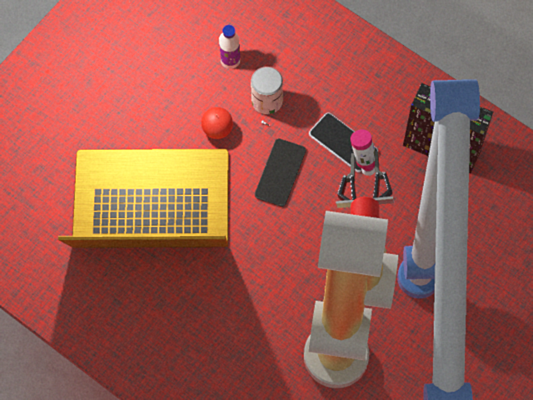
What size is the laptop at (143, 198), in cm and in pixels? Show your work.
Physical size ≈ 35.5 cm
Endpoints: (74, 198), (227, 198)
Apparent size = 227 - 74 = 153 px
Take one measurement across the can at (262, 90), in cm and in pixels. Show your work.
Physical size ≈ 7.1 cm
Endpoints: (251, 90), (282, 90)
Apparent size = 282 - 251 = 31 px
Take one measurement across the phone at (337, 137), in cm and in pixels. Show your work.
Physical size ≈ 7.6 cm
Endpoints: (328, 150), (347, 126)
Apparent size = √((347 - 328)² + (150 - 126)²) = 31 px
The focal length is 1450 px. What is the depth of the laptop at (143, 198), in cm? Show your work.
Depth = focal length · physical size / apparent size = 1450 · 35.5 / 153 = 336.4 cm
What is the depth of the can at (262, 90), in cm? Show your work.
Depth = focal length · physical size / apparent size = 1450 · 7.1 / 31 = 332.1 cm
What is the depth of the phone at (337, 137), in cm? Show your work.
Depth = focal length · physical size / apparent size = 1450 · 7.6 / 31 = 355.5 cm
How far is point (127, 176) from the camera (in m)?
3.383
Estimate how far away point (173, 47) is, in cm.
352.4
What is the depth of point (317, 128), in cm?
343.3
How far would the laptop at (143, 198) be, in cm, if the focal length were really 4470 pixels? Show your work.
Depth = focal length · physical size / apparent size = 4470 · 35.5 / 153 = 1037.2 cm
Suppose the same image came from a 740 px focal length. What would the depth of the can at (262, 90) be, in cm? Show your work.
Depth = focal length · physical size / apparent size = 740 · 7.1 / 31 = 169.5 cm
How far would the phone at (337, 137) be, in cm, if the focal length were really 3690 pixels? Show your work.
Depth = focal length · physical size / apparent size = 3690 · 7.6 / 31 = 904.6 cm
